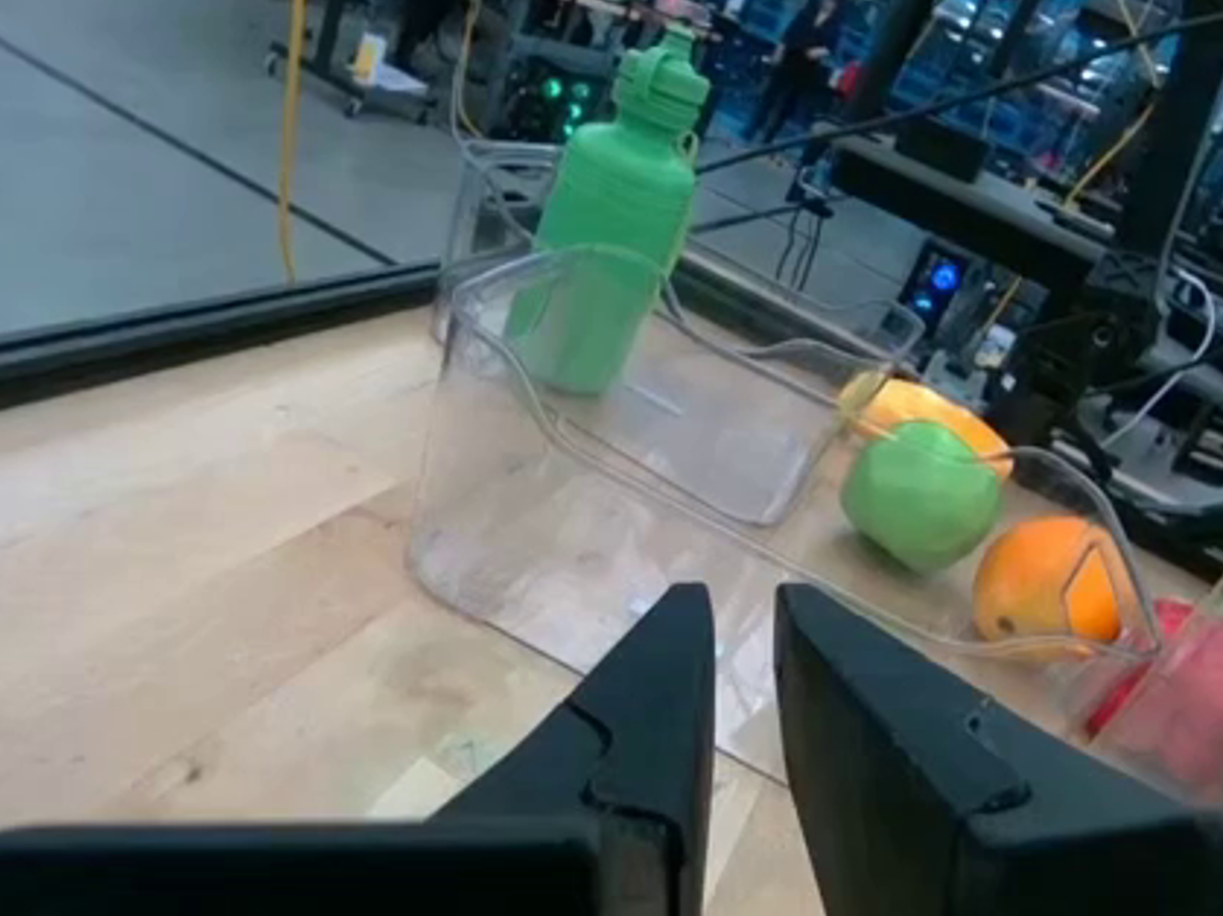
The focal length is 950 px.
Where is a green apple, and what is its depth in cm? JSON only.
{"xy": [920, 497], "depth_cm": 47.8}
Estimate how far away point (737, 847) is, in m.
0.305
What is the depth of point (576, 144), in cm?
50.0
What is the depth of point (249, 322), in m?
0.463
